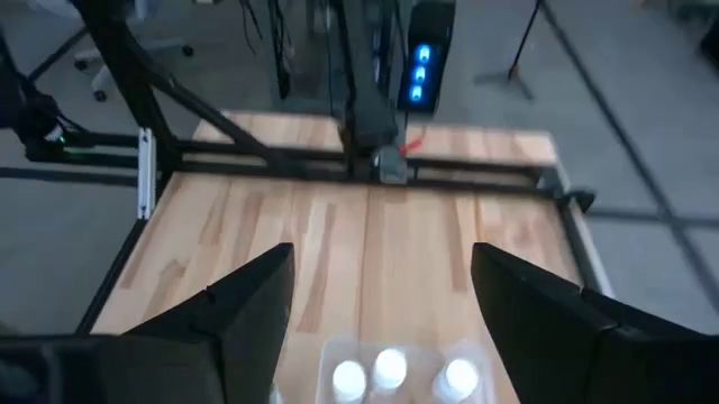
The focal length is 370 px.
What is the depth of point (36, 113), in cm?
63.9
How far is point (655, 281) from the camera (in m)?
1.614
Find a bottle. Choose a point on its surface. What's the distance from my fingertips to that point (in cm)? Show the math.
Where the fingertips would meet: pixel (393, 263), depth: about 10.9 cm
Bottle: pixel (348, 376), depth: about 41.5 cm
Ahead = object depth - fingertip depth = 41.5 - 10.9 = 30.6 cm
Right of the fingertips: about -2.1 cm
Down from the fingertips: about 18.2 cm
Total distance = sqrt(ahead^2 + right^2 + down^2) = sqrt(30.6^2 + (-2.1)^2 + 18.2^2) = 35.7 cm
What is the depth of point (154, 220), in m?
0.629
